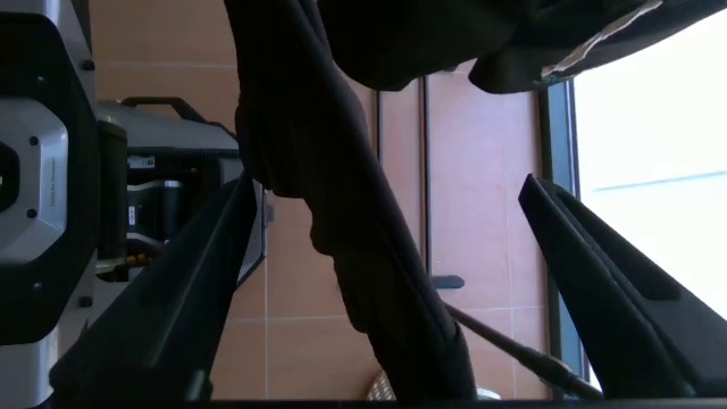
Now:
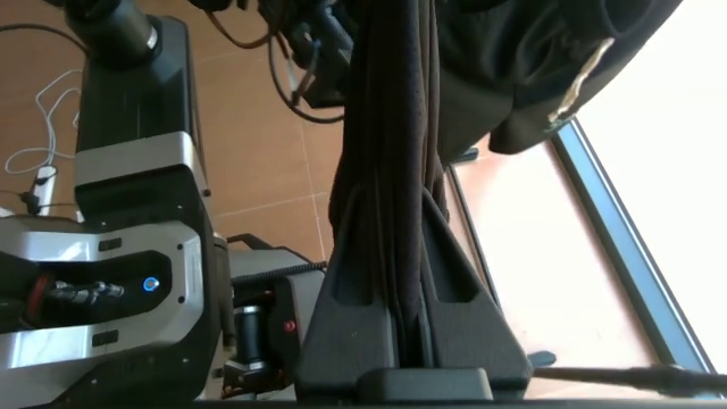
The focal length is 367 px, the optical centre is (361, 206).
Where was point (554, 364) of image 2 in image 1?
[460, 289]
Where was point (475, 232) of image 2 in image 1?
[429, 152]
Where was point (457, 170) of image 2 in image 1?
[430, 80]
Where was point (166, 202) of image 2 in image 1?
[18, 68]
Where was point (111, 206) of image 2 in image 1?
out of view
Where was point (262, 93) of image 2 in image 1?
out of view
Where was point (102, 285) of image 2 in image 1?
out of view
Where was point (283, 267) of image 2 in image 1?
[215, 147]
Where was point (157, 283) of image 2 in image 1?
[1, 181]
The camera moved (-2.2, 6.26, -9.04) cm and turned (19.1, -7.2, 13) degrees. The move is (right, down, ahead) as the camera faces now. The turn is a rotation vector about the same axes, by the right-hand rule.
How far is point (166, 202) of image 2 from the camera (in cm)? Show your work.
Match in image 1: (18, 68)
Lens distortion: too large to triangulate
Estimated depth ≈ 44.9 cm
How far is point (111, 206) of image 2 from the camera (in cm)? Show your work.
Match in image 1: out of view, so can't triangulate
Estimated depth ≈ 44.4 cm
